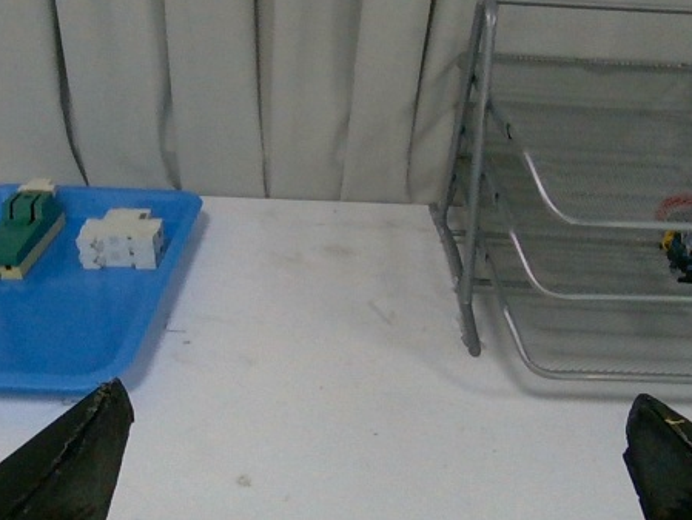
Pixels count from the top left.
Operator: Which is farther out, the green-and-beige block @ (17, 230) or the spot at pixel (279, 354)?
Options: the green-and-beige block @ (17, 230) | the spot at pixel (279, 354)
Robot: the green-and-beige block @ (17, 230)
